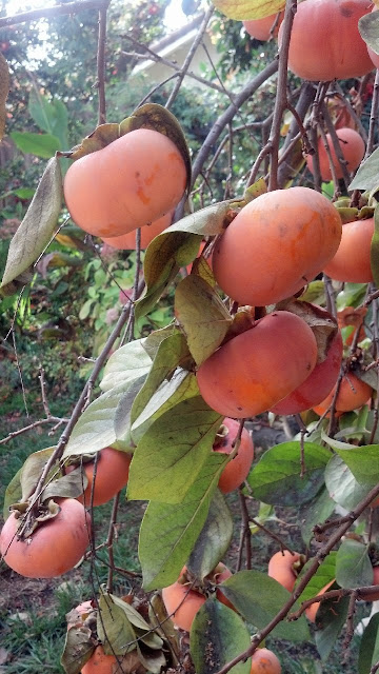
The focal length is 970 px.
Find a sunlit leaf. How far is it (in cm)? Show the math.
Pixel: (173, 453)
Edge pixels: (141, 498), (206, 404)
Size in the image = √((206 - 141)² + (498 - 404)²) = 114 px
Actual size ≈ 6.6 cm
Distance from the camera = focal length × actual size / size in the image = 970 × 6.6 / 114 = 56.2 cm
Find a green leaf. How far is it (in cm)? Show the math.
Pixel: (176, 528)
Edge pixels: (143, 586), (219, 454)
Size in the image = √((219 - 143)² + (586 - 454)²) = 152 px
Actual size ≈ 10.5 cm
Distance from the camera = focal length × actual size / size in the image = 970 × 10.5 / 152 = 67.0 cm
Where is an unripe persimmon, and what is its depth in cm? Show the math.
Pixel: (276, 244)
Edge pixels: (223, 289), (328, 202)
Size in the image = √((328 - 223)² + (289 - 202)²) = 136 px
Actual size ≈ 6.7 cm
Distance from the camera = focal length × actual size / size in the image = 970 × 6.7 / 136 = 47.8 cm
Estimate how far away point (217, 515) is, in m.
0.766
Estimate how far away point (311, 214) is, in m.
0.479
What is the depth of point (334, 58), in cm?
66.6
